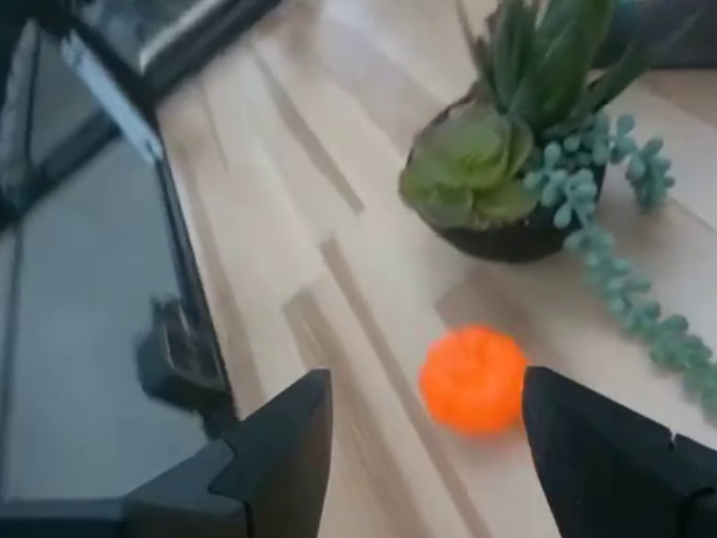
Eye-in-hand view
Picture-wise, does getting the orange pumpkin to the plant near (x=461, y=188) require moving it down or up? Answer: up
If the gripper fingers can only open to 10 centimetres, is the plant too wide to fit between them? Answer: no
For horizontal centring in the photo, must the orange pumpkin travel left or right? Answer: left
